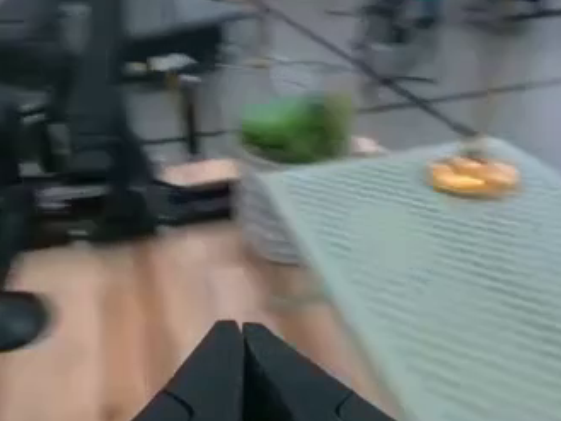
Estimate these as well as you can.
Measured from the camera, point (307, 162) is 58.2 centimeters away.
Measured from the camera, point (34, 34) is 44.6 centimeters away.
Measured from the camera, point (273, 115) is 60.5 centimeters away.
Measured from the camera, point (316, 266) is 37.8 centimeters away.
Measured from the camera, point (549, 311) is 34.2 centimeters away.
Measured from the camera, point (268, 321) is 55.3 centimeters away.
